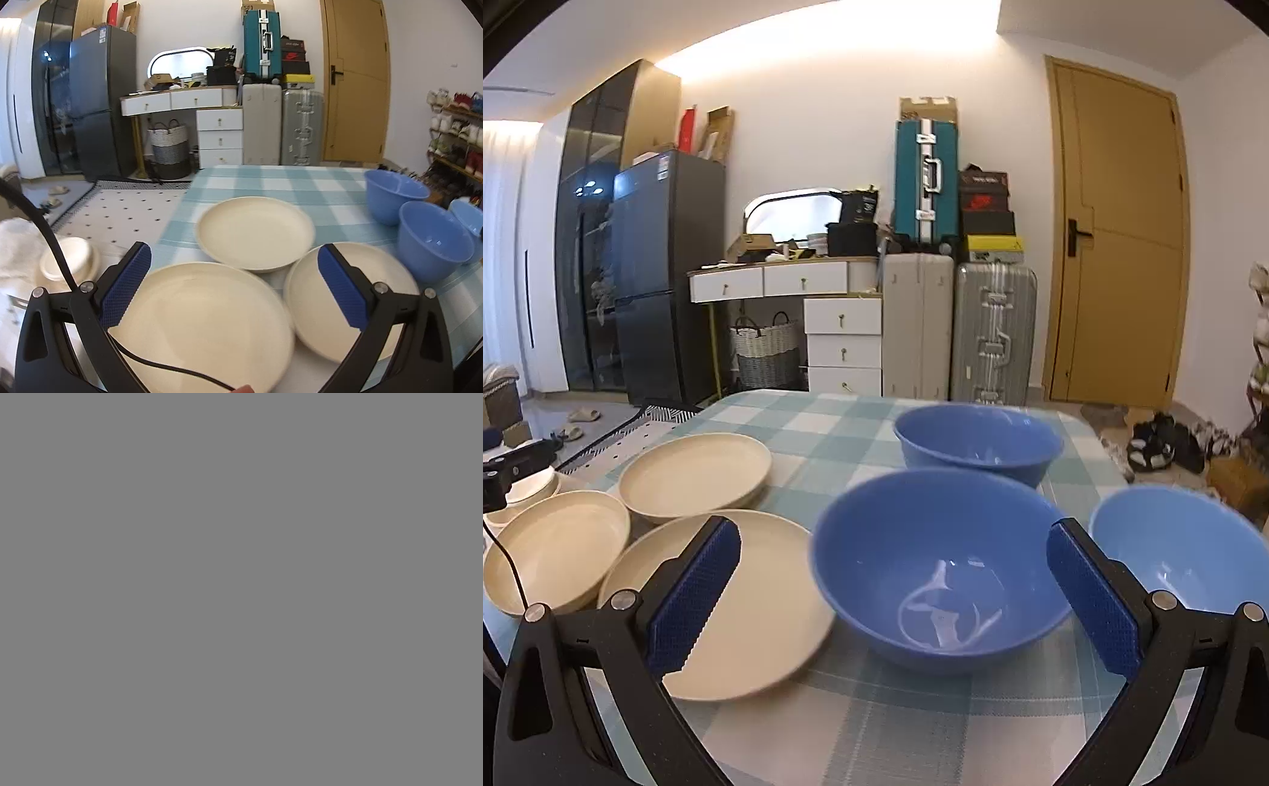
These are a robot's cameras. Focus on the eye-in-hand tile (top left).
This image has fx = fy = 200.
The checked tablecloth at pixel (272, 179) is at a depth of 2 ft.
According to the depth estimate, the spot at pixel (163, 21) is 5 ft from the camera.
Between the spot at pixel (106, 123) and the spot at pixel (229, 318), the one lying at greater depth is the spot at pixel (106, 123).
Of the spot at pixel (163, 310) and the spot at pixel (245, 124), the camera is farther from the spot at pixel (245, 124).
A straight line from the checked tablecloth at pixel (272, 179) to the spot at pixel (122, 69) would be 7 ft long.
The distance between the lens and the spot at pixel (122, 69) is 5 ft.
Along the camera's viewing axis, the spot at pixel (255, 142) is 6 ft out.
